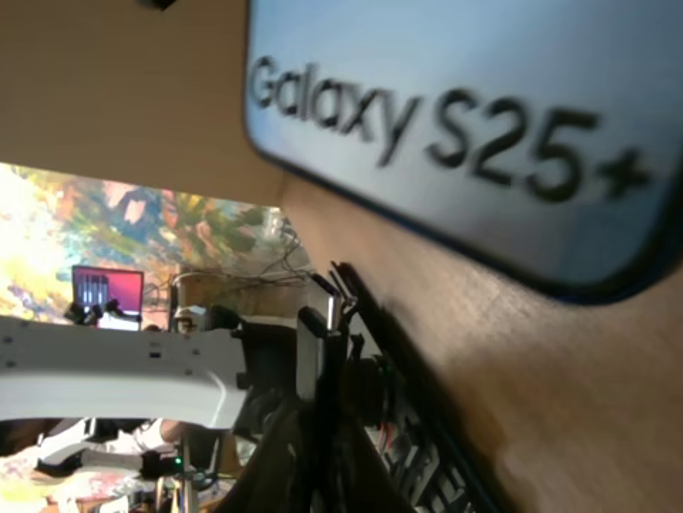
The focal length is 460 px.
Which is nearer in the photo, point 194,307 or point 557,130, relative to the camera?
point 557,130

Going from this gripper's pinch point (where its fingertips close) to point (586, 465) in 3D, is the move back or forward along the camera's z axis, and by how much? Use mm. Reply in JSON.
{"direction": "forward", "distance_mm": 176}

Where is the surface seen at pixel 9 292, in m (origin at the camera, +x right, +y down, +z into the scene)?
(-1.735, 0.189, 2.330)

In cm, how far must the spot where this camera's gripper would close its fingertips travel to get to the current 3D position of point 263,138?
5.8

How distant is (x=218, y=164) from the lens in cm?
81.2

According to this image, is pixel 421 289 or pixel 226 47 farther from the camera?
pixel 226 47

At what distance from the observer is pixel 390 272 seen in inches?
19.26

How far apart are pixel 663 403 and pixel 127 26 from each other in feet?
2.53

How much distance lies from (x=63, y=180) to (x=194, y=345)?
225.6 cm

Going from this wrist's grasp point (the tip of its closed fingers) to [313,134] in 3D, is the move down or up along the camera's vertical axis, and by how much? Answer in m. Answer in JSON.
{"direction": "up", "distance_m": 0.053}

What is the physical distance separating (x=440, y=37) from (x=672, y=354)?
0.25 m

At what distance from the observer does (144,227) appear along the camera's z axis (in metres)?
2.38

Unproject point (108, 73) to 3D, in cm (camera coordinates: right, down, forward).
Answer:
(-35.7, -28.1, 69.1)

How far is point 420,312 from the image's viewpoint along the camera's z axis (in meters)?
0.43

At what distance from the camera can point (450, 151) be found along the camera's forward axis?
0.05m

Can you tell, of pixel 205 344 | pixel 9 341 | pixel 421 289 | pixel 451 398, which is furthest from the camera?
pixel 421 289

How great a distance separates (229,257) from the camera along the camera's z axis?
2.57 metres

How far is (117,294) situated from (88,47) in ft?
6.24

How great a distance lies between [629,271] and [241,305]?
2.54 m

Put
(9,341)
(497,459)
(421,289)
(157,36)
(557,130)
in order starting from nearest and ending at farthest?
(557,130) < (9,341) < (497,459) < (421,289) < (157,36)

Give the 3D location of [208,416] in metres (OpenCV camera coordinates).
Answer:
(-0.100, 0.120, 0.342)

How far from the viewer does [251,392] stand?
1.127ft

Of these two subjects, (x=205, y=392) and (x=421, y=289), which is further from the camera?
(x=421, y=289)

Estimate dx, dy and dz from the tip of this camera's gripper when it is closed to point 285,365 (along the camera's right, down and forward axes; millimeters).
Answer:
(-41, 51, 267)

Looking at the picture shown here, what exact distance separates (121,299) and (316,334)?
2.52 metres

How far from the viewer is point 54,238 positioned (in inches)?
89.71

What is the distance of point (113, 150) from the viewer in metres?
0.74
